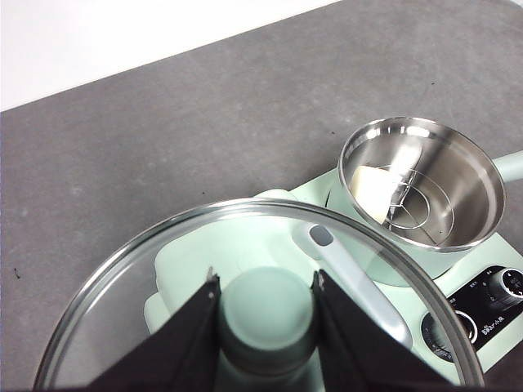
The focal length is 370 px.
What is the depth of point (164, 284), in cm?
20.7
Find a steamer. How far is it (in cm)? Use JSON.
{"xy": [421, 184], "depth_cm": 42.3}
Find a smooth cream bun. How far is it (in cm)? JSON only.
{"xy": [372, 190], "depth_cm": 38.1}
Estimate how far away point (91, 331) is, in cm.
15.1
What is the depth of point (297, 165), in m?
0.54
